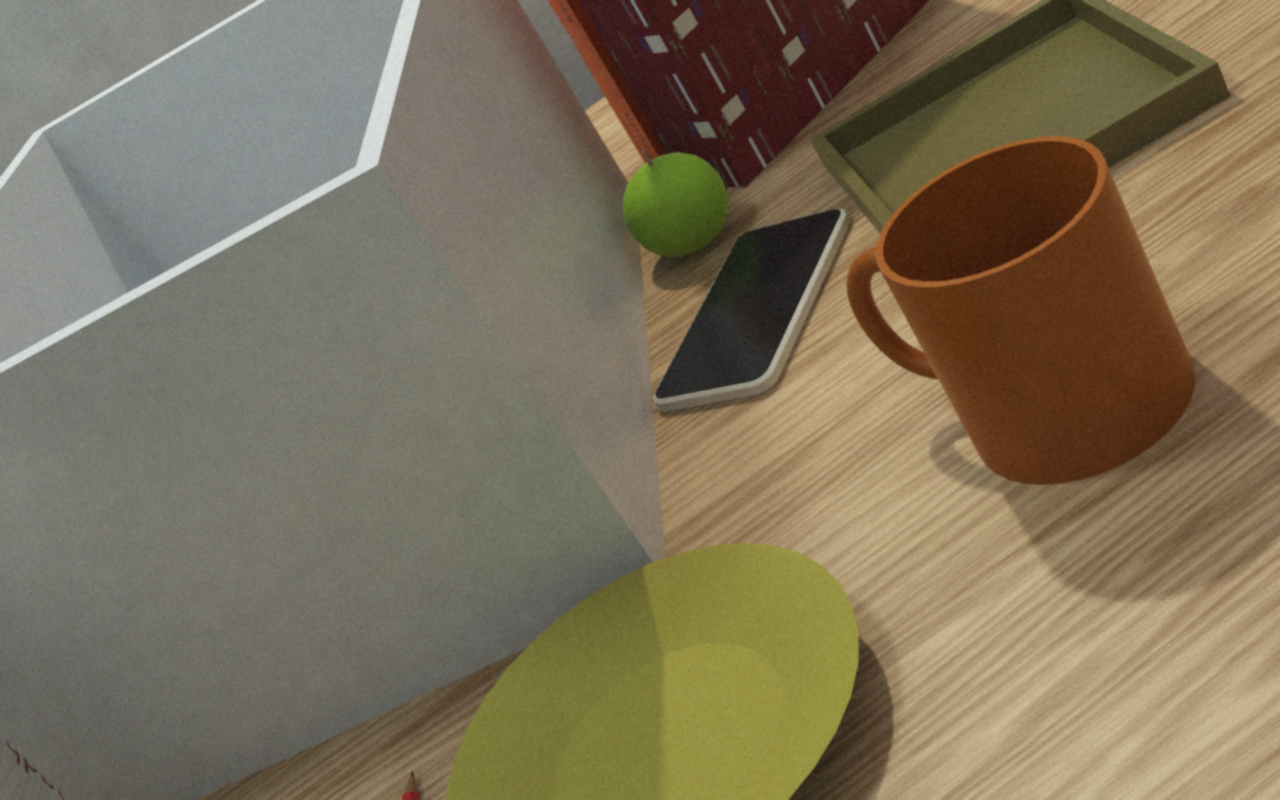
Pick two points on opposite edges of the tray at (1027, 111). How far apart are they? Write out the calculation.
Real span: about 17.1 cm
Edges: (860, 209), (1163, 32)
Span in the image = sqrt((1163 - 860)^2 + (209 - 32)^2) = 351 px
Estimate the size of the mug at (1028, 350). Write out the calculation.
Real span: about 13.0 cm
Edges: (950, 169), (1084, 478)
Span in the image = sqrt((1084 - 950)^2 + (478 - 169)^2) = 337 px
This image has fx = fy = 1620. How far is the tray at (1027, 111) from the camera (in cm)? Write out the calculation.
Distance from the camera = focal length * real span / span in the image = 1620 * 17.1 / 351 = 78.9 cm
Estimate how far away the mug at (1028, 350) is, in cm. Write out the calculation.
Distance from the camera = focal length * real span / span in the image = 1620 * 13.0 / 337 = 62.5 cm
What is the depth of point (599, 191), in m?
0.931
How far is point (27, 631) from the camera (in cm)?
69.1
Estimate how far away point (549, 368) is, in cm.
67.2
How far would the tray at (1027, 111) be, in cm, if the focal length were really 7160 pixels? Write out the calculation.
Distance from the camera = focal length * real span / span in the image = 7160 * 17.1 / 351 = 348.8 cm
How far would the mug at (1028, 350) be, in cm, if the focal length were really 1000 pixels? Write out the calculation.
Distance from the camera = focal length * real span / span in the image = 1000 * 13.0 / 337 = 38.6 cm
